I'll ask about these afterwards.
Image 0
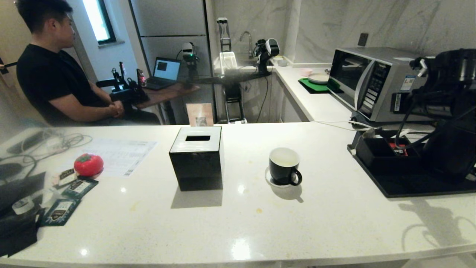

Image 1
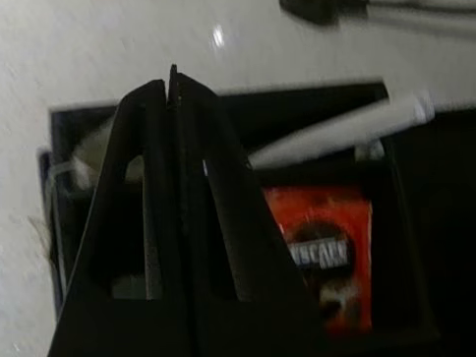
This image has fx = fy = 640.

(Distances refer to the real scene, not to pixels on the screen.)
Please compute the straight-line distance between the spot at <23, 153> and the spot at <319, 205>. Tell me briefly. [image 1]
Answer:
Estimated: 16.1 cm.
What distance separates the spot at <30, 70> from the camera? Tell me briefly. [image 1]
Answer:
Roughly 36.6 cm from the viewpoint.
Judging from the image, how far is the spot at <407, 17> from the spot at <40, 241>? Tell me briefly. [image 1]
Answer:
Somewhere around 29.2 cm.
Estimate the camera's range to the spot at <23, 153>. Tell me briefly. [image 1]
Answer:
Depth: 34.4 cm.
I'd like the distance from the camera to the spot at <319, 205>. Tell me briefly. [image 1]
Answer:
The camera is 31.8 cm from the spot at <319, 205>.
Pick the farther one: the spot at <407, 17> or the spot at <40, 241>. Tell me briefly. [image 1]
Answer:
Farther: the spot at <407, 17>
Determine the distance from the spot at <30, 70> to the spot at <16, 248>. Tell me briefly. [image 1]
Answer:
Around 11.1 cm, point to point.
